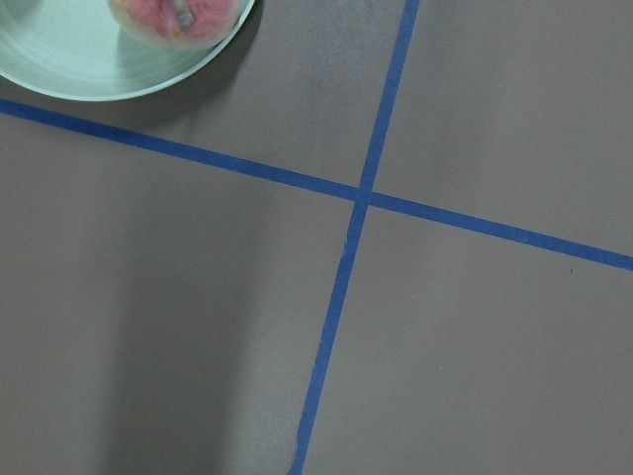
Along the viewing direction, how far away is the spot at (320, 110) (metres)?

0.335 metres

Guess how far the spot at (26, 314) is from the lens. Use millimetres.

326 millimetres

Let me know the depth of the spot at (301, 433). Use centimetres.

33.6 centimetres

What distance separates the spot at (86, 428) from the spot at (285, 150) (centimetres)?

24.8 centimetres

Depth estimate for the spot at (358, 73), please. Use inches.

13.2 inches

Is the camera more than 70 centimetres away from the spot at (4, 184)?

No

